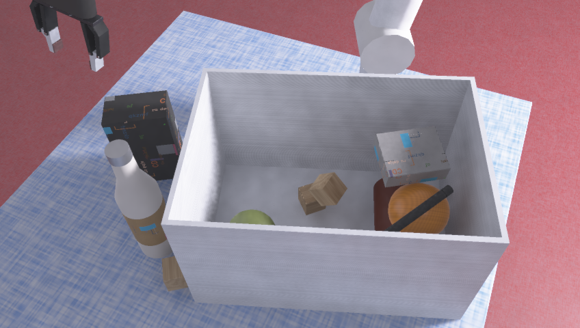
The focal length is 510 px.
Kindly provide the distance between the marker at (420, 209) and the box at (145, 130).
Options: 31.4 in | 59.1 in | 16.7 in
16.7 in
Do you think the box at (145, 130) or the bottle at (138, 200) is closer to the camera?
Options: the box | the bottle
the bottle
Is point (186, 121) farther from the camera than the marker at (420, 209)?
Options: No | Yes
Yes
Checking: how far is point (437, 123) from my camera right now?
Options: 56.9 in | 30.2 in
30.2 in
